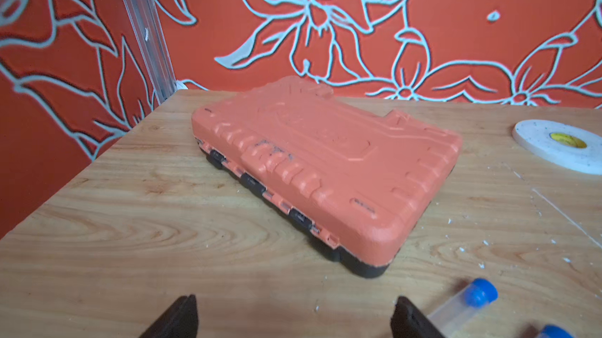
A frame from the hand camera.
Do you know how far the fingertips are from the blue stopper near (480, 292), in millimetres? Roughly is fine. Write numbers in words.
One hundred fifty-three millimetres.

